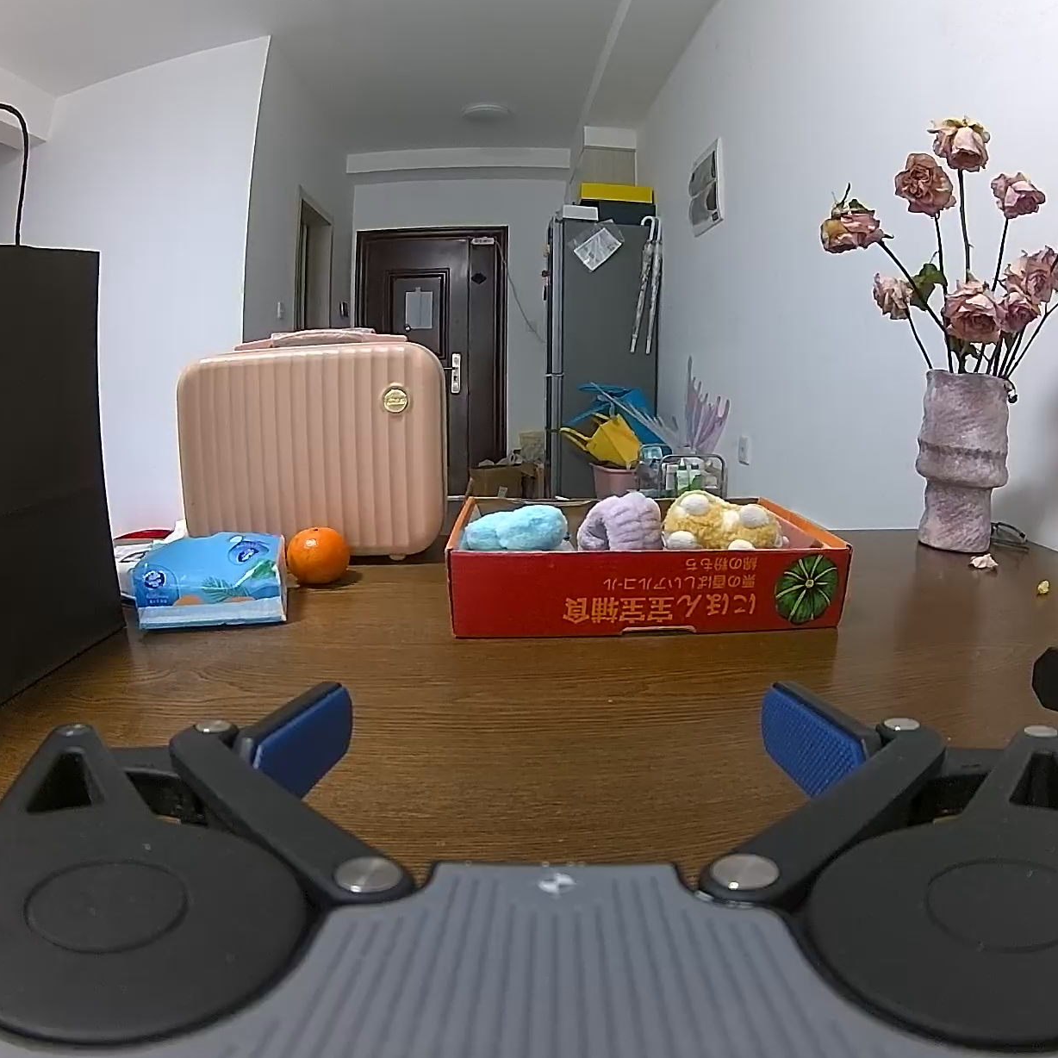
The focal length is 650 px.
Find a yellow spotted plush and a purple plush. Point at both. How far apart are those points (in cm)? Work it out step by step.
Yellow spotted plush: pixel (723, 520), depth: about 52.3 cm
Purple plush: pixel (620, 525), depth: about 55.2 cm
Difference in the image plane: about 8.3 cm
Depth difference = 55.2 - 52.3 = 2.9 cm
Straight-line distance = sqrt(difference in the image plane^2 + depth difference^2) = sqrt(8.3^2 + 2.9^2) = 8.8 cm
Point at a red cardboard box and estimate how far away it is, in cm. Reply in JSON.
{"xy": [649, 595], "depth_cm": 49.4}
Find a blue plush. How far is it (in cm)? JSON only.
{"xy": [515, 527], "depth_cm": 51.5}
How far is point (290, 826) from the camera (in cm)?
6.7
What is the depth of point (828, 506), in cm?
156.4
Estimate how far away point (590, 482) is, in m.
3.295
